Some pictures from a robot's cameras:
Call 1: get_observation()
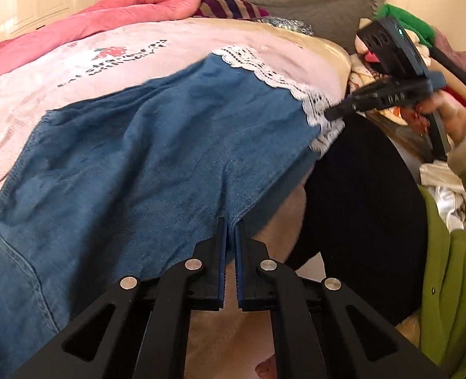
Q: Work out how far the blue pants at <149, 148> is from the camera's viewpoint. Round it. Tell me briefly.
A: Maybe 14 cm.
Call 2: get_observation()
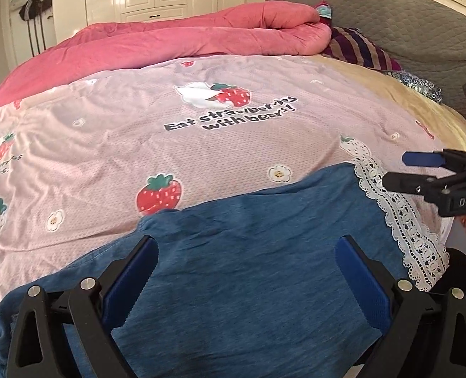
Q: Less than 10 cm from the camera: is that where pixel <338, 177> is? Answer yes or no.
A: no
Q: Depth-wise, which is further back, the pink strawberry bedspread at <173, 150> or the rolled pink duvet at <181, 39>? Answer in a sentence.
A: The rolled pink duvet is more distant.
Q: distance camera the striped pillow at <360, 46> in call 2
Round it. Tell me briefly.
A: Roughly 81 cm.
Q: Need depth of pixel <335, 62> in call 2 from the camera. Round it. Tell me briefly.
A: 77 cm or so.
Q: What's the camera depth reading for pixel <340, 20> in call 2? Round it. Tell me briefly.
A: Roughly 108 cm.
